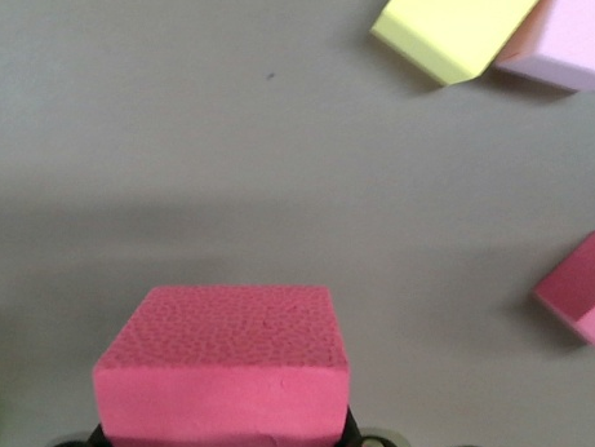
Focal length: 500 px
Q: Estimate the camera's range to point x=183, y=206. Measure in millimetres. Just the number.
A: 351
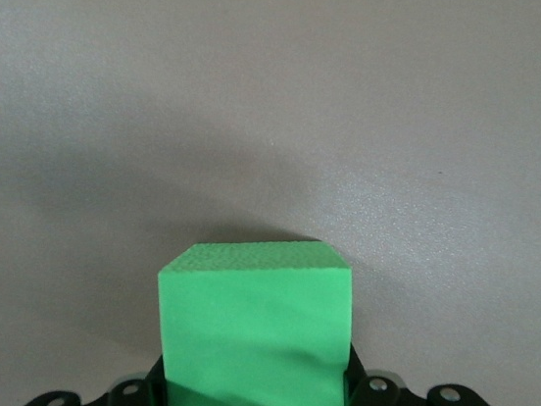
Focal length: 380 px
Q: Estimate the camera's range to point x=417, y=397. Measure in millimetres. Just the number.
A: 111
